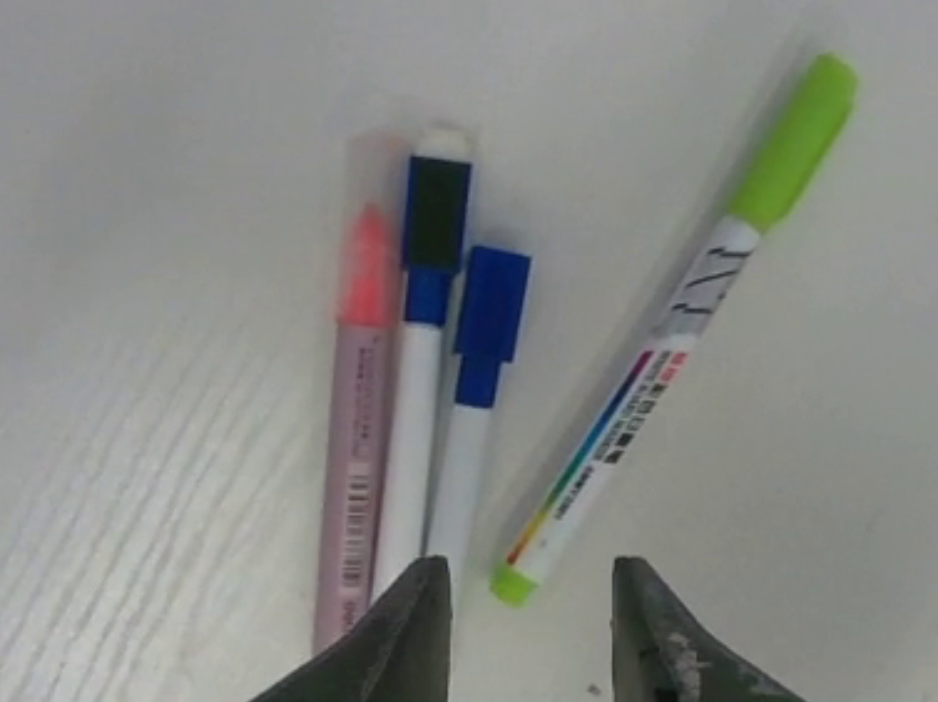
### Splitting the photo down the middle, which half would be safe to throw away if the lime cap seen at (817, 110) is needed, right or left?
left

### Suppose the lime cap seen at (817, 110) gets flicked horizontally so it leaves the picture as soon as possible. Does it go left or right?
right

